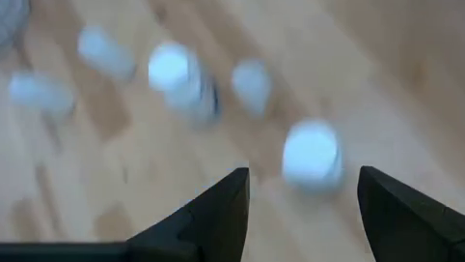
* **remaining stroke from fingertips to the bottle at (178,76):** 17.6cm
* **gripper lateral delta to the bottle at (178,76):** left 9.7cm
